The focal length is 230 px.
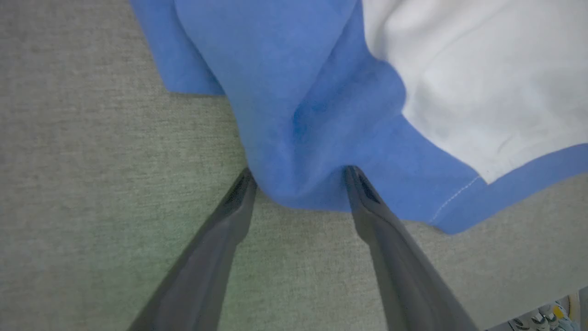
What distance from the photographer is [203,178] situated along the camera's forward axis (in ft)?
0.325

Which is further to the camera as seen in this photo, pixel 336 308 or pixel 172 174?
pixel 336 308

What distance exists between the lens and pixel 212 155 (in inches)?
3.89

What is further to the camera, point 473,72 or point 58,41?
point 473,72

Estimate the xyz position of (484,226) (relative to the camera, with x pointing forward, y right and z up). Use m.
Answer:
(0.131, 0.116, -0.042)

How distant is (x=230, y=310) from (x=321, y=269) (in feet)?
0.163

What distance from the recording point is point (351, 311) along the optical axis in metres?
0.121

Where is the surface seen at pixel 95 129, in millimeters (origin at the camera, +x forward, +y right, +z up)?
(91, -81, 11)

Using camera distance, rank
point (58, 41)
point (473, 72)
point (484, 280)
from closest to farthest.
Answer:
point (58, 41) < point (473, 72) < point (484, 280)

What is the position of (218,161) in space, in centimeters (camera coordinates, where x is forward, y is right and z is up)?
(9.9, -3.2, -0.2)

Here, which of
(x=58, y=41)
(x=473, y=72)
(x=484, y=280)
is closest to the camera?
(x=58, y=41)

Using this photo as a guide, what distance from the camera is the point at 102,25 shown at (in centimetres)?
8.9

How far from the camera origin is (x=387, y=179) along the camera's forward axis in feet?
0.369

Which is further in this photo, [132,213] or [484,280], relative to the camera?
[484,280]

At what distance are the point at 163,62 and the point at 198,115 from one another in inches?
0.94

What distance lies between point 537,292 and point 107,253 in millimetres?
263

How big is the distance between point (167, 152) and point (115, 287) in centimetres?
6.6

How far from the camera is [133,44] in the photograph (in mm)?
91

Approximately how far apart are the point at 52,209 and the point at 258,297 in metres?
0.098

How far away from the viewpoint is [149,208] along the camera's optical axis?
0.317ft

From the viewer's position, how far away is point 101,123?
0.298 feet

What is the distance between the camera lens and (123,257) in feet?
0.318

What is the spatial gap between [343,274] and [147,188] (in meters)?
0.103
